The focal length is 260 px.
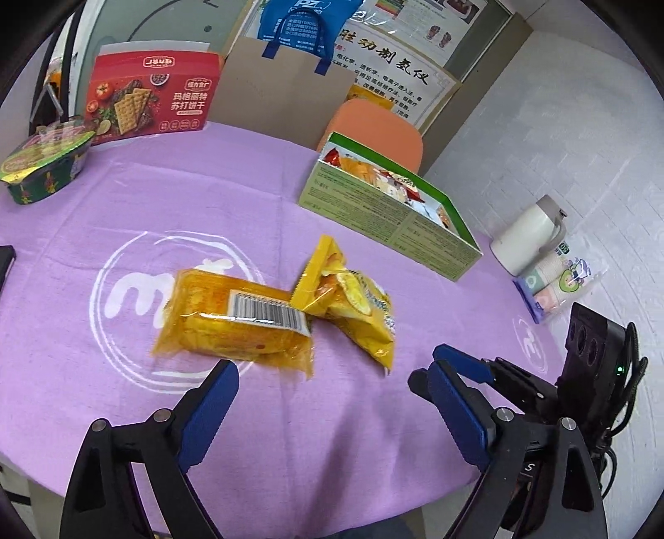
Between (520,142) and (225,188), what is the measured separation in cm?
101.9

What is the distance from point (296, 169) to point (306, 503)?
43.3 cm

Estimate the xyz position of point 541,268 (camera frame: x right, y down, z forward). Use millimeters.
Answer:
(570, -64, 529)

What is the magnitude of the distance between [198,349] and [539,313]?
0.734 metres

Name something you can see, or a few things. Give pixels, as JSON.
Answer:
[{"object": "clear packet", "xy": [236, 324]}]

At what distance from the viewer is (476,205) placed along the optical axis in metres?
0.862

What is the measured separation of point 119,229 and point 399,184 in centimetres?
37.9

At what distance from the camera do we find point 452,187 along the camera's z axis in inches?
39.01

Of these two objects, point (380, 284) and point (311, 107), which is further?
point (311, 107)

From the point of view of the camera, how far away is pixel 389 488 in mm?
145

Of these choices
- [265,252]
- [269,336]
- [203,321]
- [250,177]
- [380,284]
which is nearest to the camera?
[203,321]

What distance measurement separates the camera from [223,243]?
221 millimetres

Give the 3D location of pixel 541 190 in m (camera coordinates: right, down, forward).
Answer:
(0.693, -0.336, 0.590)

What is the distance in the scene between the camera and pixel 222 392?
91mm

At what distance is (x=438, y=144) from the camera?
3.401ft

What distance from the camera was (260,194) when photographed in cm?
29.7

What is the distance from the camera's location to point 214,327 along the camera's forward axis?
0.426 ft

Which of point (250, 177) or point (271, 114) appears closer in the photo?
point (250, 177)
